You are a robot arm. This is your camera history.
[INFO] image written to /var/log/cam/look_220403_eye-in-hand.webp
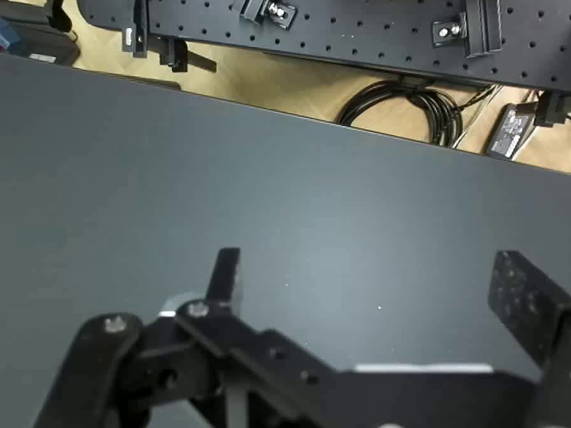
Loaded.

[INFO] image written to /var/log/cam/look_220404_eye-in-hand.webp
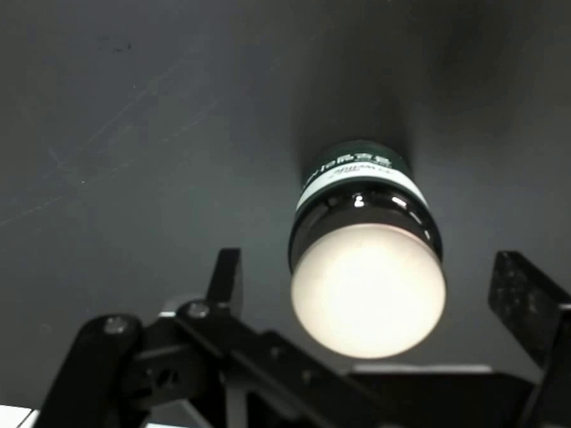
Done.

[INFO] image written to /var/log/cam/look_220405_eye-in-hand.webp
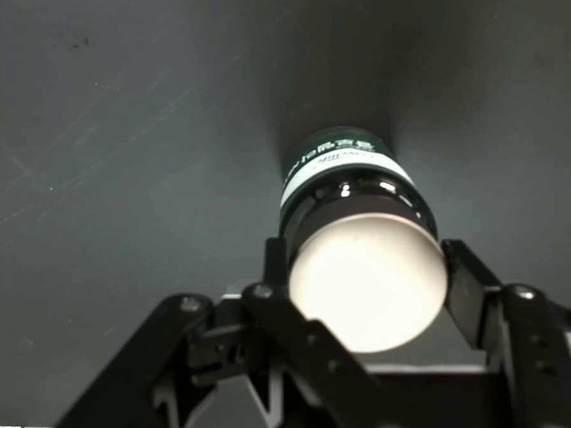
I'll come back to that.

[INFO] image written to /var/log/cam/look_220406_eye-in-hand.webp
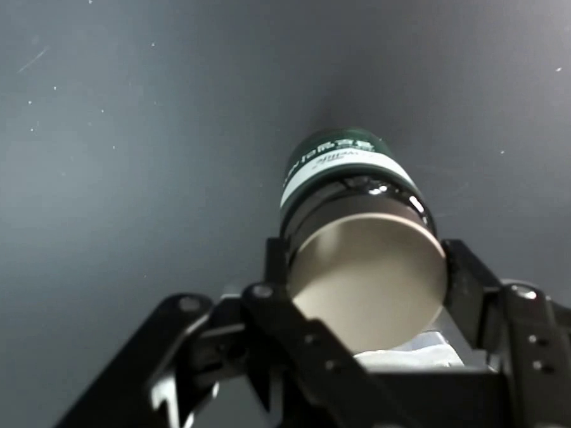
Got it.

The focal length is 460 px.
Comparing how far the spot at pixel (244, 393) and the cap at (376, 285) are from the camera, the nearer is the cap at (376, 285).
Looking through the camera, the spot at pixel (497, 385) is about 0.092 m away.
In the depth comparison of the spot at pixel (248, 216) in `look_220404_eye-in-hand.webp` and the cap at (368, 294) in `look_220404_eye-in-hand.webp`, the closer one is the cap at (368, 294) in `look_220404_eye-in-hand.webp`.
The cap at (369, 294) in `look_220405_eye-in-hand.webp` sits 0.153 m from the camera.
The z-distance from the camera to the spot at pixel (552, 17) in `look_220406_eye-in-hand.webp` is 0.317 m.
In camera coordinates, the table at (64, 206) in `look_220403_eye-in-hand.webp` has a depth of 0.648 m.
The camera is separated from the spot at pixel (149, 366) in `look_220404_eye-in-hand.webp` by 0.109 m.
